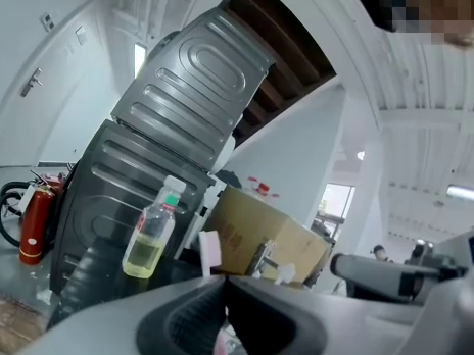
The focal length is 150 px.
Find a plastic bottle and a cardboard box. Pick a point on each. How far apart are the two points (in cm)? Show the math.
Plastic bottle: pixel (155, 224), depth ≈ 27.0 cm
Cardboard box: pixel (244, 222), depth ≈ 73.0 cm
Gap in the image plane ≈ 24.2 cm
Depth gap = 73.0 - 27.0 = 46.0 cm
Distance = √(gap in the image plane² + depth gap²) = √(24.2² + 46.0²) = 52.0 cm
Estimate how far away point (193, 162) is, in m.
0.641
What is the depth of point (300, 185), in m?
1.221
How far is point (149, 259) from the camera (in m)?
0.274
